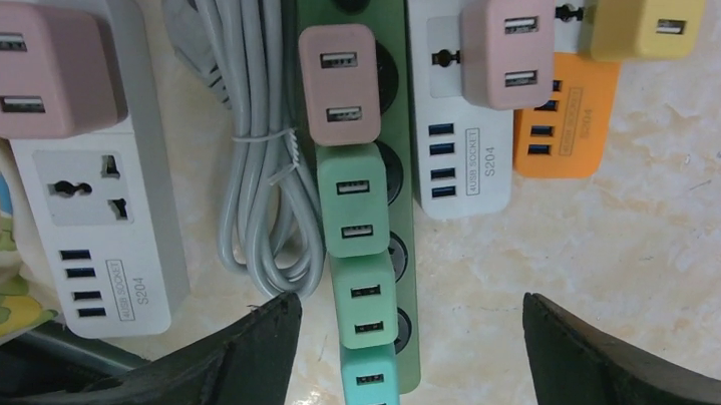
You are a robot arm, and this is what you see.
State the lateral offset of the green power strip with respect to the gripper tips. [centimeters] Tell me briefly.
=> For the green power strip: 1.2 cm left.
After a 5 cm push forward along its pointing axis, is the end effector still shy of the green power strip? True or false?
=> true
